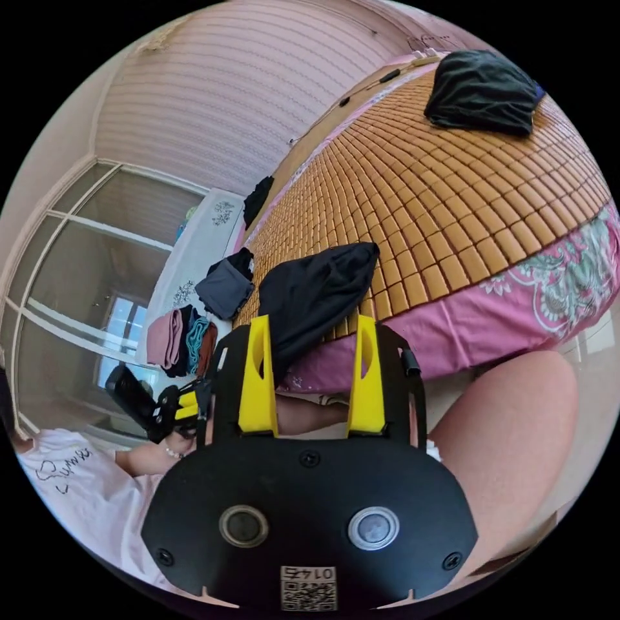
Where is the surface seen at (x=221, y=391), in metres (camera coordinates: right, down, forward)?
(-0.038, 0.033, 0.069)

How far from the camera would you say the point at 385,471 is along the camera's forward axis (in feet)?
0.125

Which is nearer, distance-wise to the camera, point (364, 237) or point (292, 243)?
point (364, 237)

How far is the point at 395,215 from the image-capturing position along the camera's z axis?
0.213m

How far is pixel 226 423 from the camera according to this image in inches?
2.25

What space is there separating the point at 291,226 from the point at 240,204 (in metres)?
1.345

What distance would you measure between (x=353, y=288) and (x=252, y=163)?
5.718 feet

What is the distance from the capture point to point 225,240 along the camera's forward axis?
1.282 metres

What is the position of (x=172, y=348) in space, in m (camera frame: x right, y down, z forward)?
(-0.523, 0.124, 0.562)

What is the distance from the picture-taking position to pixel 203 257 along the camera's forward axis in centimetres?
114.6

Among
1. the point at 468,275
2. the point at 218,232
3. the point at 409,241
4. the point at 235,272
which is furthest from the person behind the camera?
the point at 218,232

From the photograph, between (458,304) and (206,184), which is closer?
(458,304)

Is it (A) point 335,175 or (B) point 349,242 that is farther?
(A) point 335,175

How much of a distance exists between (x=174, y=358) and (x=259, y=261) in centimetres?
49.6

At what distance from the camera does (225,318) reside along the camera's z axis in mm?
679

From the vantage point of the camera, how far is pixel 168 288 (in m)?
0.959

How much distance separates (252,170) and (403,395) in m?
1.891

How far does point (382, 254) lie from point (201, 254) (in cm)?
133.2

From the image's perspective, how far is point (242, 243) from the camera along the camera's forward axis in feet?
3.981

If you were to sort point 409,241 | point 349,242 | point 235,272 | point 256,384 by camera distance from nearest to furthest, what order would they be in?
point 256,384 → point 409,241 → point 349,242 → point 235,272

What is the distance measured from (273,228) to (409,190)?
1.899 feet

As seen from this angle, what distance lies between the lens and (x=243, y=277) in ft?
2.108

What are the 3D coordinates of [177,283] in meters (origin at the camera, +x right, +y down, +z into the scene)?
(-0.875, -0.215, 1.000)
